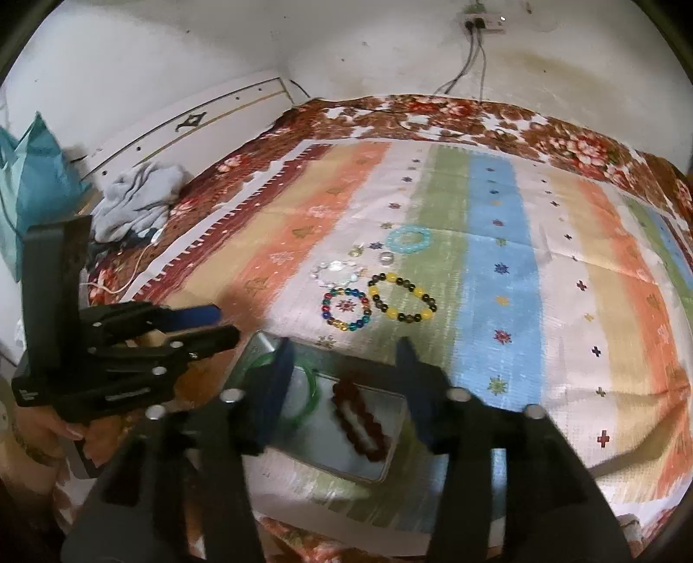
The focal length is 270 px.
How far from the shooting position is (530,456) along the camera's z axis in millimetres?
49

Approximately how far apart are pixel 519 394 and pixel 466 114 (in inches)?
39.22

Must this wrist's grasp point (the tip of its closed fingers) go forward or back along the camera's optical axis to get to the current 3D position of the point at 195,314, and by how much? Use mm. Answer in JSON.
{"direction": "forward", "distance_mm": 61}

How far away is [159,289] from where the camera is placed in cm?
37.7

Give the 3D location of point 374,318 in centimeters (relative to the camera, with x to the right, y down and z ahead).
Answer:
(3.3, 4.5, 31.0)

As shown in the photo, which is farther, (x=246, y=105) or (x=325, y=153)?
(x=246, y=105)

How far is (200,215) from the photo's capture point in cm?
55.1

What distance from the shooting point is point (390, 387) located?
23.4 centimetres

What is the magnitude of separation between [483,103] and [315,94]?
0.812 meters

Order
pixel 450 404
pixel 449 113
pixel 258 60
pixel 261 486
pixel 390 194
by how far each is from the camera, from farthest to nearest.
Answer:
pixel 258 60 > pixel 449 113 > pixel 390 194 > pixel 261 486 > pixel 450 404

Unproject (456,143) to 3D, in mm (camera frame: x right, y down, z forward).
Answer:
(328, -408, 668)

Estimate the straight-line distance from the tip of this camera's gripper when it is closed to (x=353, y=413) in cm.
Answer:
13.6

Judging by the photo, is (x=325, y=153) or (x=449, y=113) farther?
(x=449, y=113)

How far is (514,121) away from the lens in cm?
70.4

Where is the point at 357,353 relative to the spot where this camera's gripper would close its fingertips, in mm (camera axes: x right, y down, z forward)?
(11, 42, 150)

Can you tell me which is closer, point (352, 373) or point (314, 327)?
point (352, 373)

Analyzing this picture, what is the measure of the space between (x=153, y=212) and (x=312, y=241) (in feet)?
1.516

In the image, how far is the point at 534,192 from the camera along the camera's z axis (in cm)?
45.6

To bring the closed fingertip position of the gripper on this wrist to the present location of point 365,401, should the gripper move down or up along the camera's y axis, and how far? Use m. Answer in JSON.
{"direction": "down", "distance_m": 0.080}

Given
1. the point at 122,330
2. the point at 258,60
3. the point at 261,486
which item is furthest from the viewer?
the point at 258,60

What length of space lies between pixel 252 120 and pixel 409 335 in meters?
1.128

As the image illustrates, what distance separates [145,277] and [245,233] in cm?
22.0

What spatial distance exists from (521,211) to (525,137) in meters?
0.525

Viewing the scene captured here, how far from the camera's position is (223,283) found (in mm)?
381

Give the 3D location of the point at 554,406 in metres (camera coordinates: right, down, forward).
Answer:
(0.213, 0.129, 0.187)

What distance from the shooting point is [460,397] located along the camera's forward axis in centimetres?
7.8

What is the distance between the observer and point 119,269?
425mm
